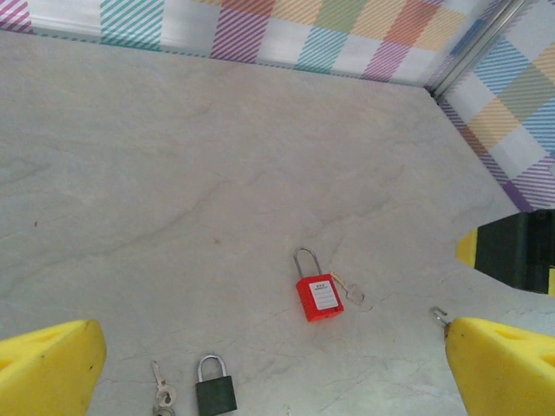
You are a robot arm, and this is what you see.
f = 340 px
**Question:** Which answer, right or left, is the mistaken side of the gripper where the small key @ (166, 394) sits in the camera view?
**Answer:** right

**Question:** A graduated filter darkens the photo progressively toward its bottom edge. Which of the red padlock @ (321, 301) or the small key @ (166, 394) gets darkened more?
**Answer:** the small key

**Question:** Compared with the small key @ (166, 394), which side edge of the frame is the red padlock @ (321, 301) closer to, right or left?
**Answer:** right

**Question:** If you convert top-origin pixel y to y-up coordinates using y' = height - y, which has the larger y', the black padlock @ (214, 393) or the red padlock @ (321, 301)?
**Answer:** the red padlock

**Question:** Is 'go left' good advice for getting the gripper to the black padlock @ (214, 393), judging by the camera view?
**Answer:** yes

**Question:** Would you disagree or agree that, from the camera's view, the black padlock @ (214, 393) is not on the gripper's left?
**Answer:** disagree

